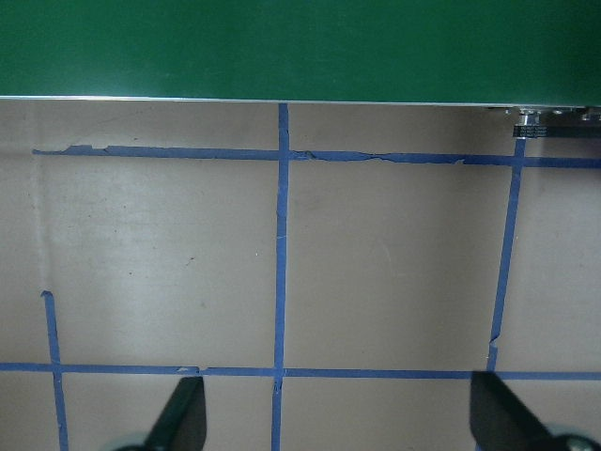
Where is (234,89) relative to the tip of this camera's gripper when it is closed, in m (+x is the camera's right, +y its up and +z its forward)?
(-0.068, 0.166, 0.187)

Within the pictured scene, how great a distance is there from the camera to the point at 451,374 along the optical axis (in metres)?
0.482

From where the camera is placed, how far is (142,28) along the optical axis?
1.112 feet

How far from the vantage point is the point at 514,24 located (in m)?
0.342

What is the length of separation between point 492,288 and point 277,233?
0.775ft

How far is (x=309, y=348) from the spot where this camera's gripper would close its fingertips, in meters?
0.323

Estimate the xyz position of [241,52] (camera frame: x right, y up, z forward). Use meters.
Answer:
(-0.051, 0.135, 0.343)

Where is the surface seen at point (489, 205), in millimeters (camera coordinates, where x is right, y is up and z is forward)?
(187, 18, 443)

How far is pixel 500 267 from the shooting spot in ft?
1.500

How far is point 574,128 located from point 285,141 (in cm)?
26.0

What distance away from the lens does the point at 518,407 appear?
12.0cm

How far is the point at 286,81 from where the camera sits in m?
0.347

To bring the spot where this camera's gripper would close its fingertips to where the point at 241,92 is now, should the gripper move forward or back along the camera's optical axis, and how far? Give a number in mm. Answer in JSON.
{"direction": "forward", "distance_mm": 188}

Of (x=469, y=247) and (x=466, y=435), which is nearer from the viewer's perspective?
(x=469, y=247)

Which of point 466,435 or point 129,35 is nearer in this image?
point 129,35

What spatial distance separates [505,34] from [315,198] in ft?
0.711

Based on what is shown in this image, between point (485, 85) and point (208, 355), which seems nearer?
point (485, 85)

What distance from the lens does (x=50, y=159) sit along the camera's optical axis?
1.405 feet

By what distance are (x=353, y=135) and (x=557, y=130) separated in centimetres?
18.1

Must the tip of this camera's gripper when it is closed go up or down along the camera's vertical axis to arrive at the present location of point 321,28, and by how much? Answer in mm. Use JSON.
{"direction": "up", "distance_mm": 212}

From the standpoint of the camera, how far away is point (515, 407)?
0.119m

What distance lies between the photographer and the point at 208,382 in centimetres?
48.1

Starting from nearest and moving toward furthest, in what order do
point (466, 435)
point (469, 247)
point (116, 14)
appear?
point (116, 14) < point (469, 247) < point (466, 435)

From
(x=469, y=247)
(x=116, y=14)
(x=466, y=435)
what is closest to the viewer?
(x=116, y=14)

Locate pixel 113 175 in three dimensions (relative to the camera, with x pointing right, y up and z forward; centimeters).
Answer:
(-19.2, 4.7, 43.2)

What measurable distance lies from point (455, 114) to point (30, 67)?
0.375 m

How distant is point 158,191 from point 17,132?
146mm
